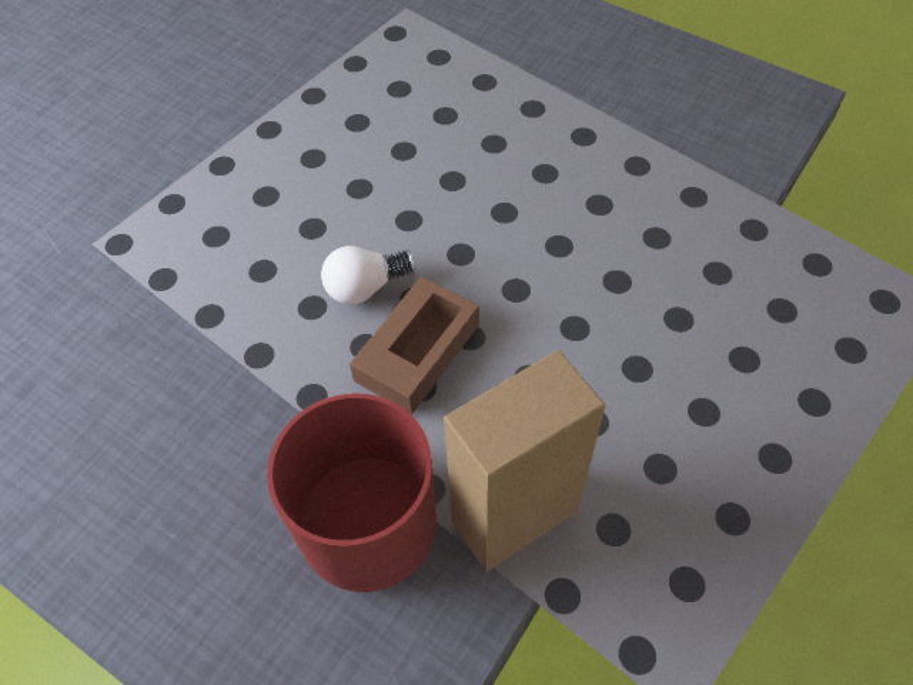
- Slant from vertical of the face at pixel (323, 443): 1 deg
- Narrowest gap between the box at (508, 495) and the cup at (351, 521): 0.3 inches
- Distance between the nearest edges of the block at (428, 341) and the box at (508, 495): 2.6 inches
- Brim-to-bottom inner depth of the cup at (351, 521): 2.7 inches
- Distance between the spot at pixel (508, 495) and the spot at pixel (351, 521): 4.5 inches
